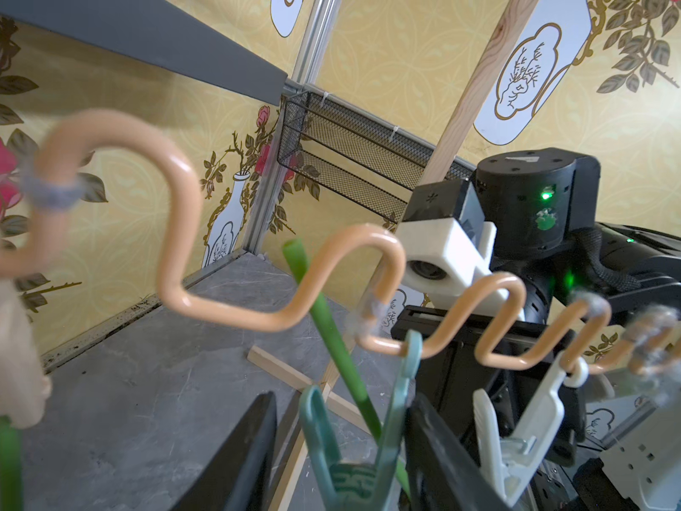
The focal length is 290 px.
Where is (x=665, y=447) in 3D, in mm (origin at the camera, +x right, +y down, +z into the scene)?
(384, 213, 349)

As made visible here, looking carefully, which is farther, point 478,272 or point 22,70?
point 22,70

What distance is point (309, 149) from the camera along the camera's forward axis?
69.7cm

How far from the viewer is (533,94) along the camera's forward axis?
22.20 inches

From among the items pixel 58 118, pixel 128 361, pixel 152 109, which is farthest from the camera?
pixel 128 361

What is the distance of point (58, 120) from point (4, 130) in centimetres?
4.3

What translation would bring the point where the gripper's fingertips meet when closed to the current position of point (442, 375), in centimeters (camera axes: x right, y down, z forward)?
(5.4, 1.0, 5.4)

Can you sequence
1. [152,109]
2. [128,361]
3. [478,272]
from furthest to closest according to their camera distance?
[128,361], [152,109], [478,272]

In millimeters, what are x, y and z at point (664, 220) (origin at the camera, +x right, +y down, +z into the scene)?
(637, -64, 570)

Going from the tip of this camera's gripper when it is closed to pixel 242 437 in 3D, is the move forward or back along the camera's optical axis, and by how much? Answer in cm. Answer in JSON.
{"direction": "back", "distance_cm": 2.1}

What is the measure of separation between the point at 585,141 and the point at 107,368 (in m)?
0.89

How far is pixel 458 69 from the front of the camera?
582mm

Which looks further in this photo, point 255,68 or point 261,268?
point 261,268

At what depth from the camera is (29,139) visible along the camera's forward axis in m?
0.26

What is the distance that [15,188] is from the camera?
0.27 m

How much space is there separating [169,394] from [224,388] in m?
0.07

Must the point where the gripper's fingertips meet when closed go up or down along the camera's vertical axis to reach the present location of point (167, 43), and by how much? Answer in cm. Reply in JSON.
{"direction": "up", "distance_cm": 17.3}

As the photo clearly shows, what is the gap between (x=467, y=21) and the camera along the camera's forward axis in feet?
1.82

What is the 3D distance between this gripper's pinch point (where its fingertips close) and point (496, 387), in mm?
91

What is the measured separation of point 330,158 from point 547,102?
0.45 metres

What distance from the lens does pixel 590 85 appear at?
0.54 metres

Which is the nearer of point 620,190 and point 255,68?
point 255,68

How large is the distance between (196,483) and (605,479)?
1.876 feet

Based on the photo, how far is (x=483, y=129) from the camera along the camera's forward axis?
0.60 m

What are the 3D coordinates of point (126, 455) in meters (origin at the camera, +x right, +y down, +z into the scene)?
(-0.238, 0.207, 0.317)

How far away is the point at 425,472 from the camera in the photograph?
69 millimetres

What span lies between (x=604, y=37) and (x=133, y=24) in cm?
73.8
